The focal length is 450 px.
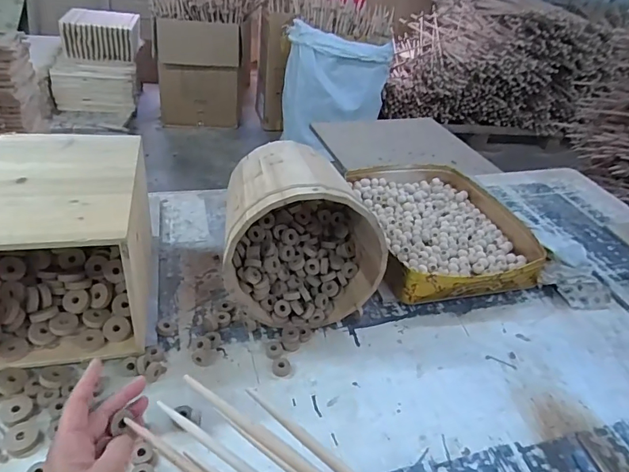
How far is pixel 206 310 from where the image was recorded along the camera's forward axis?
0.699 meters

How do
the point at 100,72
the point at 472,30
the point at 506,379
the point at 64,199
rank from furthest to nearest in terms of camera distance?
the point at 472,30 → the point at 100,72 → the point at 506,379 → the point at 64,199

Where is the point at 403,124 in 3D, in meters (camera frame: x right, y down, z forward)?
(0.328, -0.411, 1.672)

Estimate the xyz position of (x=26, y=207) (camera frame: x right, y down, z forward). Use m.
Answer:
(-0.335, -0.033, 0.514)

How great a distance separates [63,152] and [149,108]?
2057mm

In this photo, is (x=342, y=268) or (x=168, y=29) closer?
(x=342, y=268)

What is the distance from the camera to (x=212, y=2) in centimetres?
213.2

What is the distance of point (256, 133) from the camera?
7.956 ft

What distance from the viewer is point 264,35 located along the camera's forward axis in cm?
232.3

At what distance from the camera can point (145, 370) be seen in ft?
1.891

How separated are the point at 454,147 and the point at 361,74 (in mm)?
753

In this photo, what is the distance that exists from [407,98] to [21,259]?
2.231 meters

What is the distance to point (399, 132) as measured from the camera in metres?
1.678

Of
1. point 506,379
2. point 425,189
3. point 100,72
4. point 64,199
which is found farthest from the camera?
point 100,72

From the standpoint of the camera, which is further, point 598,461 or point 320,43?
point 320,43

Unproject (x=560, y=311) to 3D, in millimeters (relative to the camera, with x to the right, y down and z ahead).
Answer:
(413, 126, 771)

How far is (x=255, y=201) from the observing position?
59.2 centimetres

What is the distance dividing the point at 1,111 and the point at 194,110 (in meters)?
1.115

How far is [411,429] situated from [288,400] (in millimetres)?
160

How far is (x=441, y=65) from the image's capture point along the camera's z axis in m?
2.446

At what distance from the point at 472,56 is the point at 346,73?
0.764 meters

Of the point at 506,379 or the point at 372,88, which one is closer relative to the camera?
the point at 506,379

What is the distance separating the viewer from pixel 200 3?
84.39 inches
